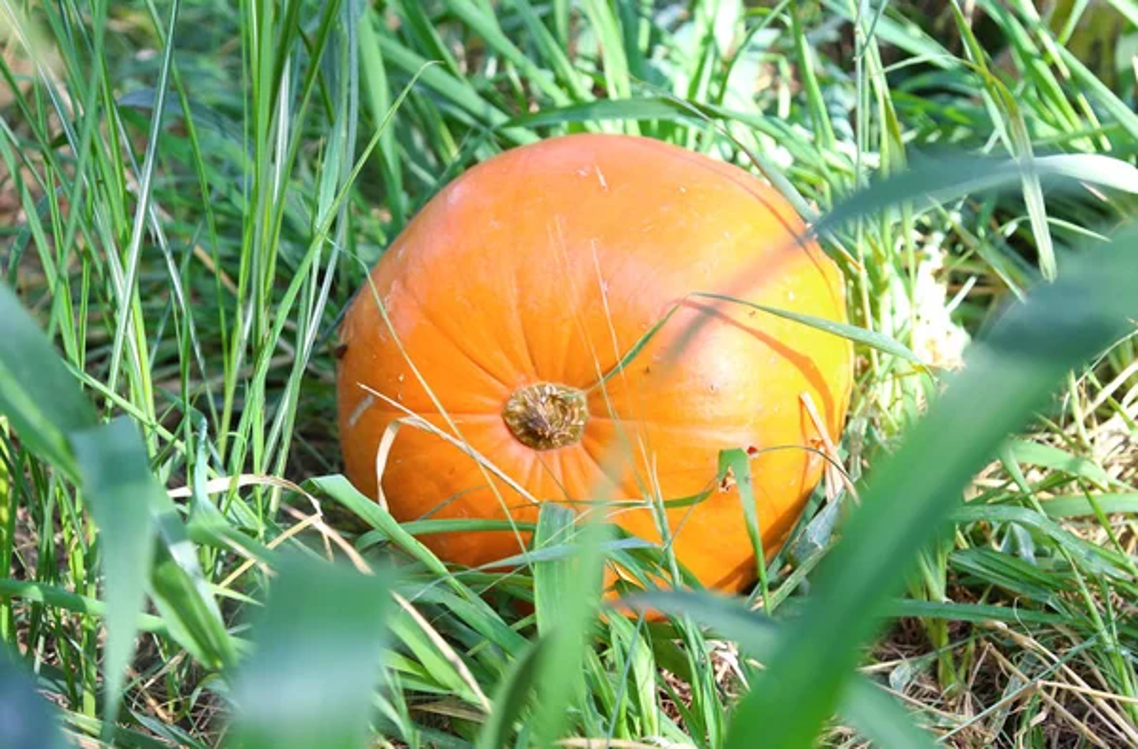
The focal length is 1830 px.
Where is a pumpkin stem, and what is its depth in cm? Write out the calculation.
Pixel: (547, 416)
Edge pixels: (503, 414), (587, 416)
Span in the image = √((587 − 503)² + (416 − 414)²) = 84 px
True span ≈ 4.1 cm
Depth = focal length × true span / span in the image = 1830 × 4.1 / 84 = 89.3 cm
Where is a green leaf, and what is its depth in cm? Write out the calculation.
Pixel: (120, 535)
Edge pixels: (112, 725), (116, 421)
Span in the image = √((116 − 112)² + (725 − 421)²) = 304 px
True span ≈ 9.8 cm
Depth = focal length × true span / span in the image = 1830 × 9.8 / 304 = 59.0 cm
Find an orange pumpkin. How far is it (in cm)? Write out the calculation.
Pixel: (569, 325)
Edge pixels: (342, 359), (846, 344)
Span in the image = √((846 − 342)² + (359 − 344)²) = 504 px
True span ≈ 24.6 cm
Depth = focal length × true span / span in the image = 1830 × 24.6 / 504 = 89.3 cm
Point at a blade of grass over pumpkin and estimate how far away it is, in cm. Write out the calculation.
Pixel: (776, 311)
Edge pixels: (647, 330), (924, 365)
Span in the image = √((924 − 647)² + (365 − 330)²) = 279 px
True span ≈ 13.2 cm
Depth = focal length × true span / span in the image = 1830 × 13.2 / 279 = 86.6 cm
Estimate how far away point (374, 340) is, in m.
0.920
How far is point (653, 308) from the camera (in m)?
0.869
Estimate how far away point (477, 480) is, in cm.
89.3
